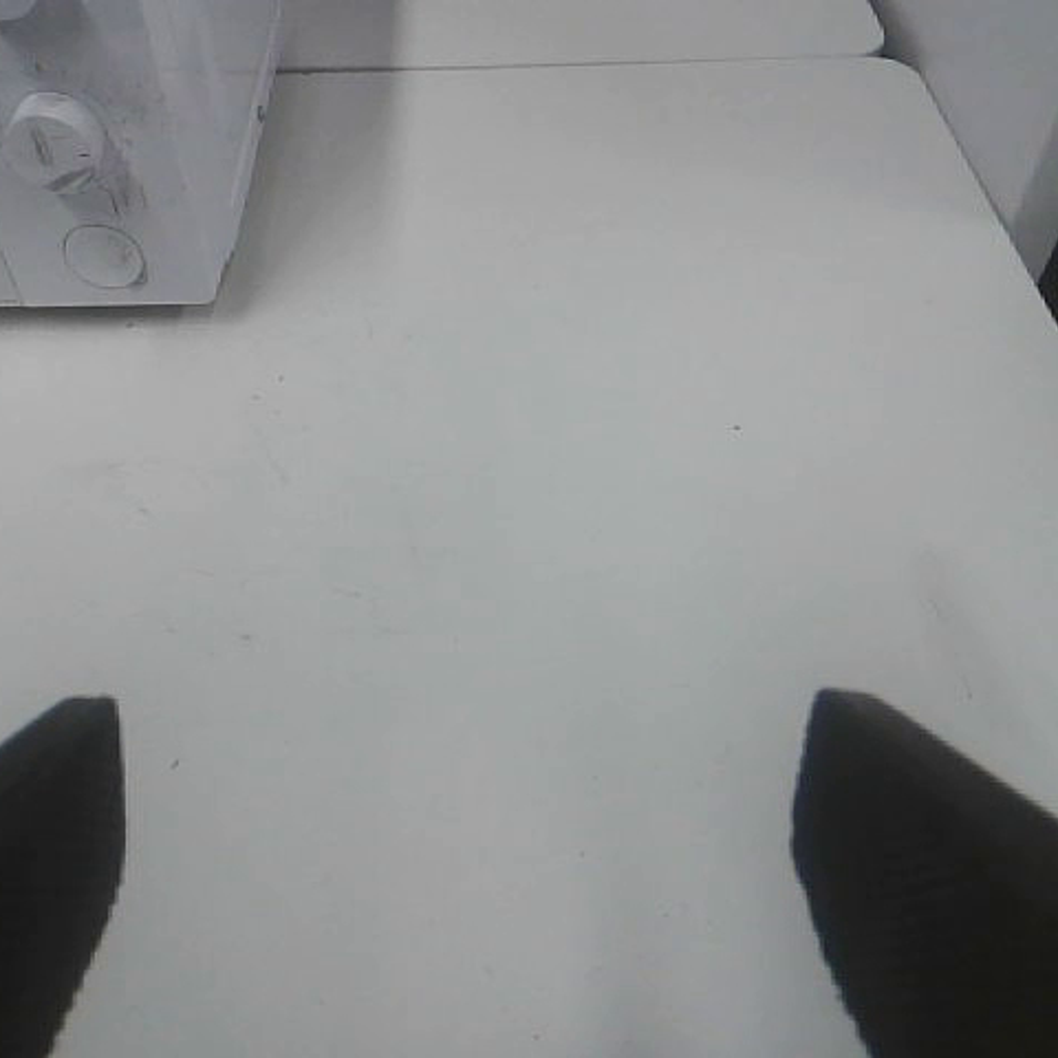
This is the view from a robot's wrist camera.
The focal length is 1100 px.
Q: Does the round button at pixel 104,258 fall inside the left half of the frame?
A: yes
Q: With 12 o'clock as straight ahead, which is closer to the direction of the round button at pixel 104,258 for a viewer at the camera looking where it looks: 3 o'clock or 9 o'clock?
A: 9 o'clock
